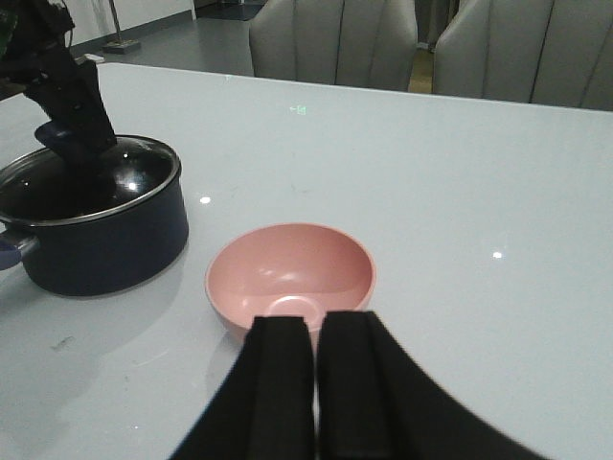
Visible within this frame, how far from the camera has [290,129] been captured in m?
0.76

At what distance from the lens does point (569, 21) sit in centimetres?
111.3

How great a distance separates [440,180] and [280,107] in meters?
0.35

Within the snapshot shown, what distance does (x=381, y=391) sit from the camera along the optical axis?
0.269 ft

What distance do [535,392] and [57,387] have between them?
13.96 inches

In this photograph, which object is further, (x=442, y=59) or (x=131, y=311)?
(x=442, y=59)

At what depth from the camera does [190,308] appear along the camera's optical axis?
1.396 ft

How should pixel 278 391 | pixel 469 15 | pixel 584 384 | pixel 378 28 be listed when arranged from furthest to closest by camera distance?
pixel 378 28, pixel 469 15, pixel 584 384, pixel 278 391

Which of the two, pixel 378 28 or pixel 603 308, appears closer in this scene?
pixel 603 308

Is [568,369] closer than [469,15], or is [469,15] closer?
[568,369]

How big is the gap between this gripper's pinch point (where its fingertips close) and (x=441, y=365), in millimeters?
283

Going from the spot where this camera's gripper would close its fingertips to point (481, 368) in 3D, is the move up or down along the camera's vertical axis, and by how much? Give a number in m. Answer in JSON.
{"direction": "down", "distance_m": 0.083}

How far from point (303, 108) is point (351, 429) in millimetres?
804

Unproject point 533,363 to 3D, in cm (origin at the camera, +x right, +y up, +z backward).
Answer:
(17.8, -11.2, -36.9)

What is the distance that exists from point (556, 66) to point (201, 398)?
1.17m

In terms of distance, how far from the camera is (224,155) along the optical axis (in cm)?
68.7

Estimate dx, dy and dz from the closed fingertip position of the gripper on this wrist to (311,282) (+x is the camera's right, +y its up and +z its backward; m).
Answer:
(0.005, -0.026, -0.313)

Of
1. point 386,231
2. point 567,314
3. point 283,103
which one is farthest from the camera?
point 283,103

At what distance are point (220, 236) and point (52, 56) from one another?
23.1cm

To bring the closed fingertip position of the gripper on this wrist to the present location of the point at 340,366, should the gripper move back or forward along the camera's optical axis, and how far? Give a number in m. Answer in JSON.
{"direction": "back", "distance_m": 0.030}

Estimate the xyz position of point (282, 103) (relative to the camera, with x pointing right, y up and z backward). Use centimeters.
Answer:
(-3.8, 21.0, -86.2)

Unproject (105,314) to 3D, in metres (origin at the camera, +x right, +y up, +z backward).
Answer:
(-0.175, -0.085, -0.422)

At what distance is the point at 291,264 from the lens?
0.43 m

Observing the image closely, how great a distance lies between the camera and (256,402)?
79 mm

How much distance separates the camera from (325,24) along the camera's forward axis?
4.510 feet

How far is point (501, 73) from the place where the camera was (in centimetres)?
119.7

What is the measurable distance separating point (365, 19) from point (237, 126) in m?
0.72
